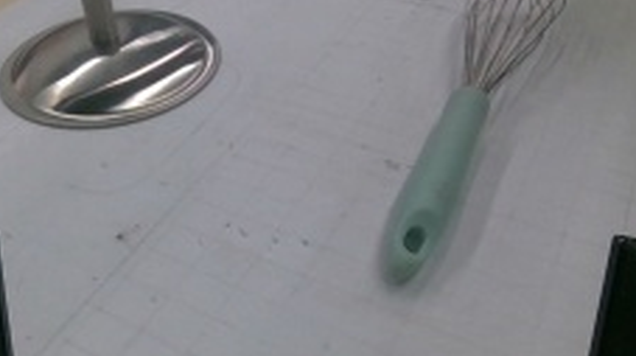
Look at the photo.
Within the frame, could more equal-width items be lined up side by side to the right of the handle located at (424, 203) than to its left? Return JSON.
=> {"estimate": "no"}
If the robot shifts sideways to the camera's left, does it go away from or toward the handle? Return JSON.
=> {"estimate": "away from"}
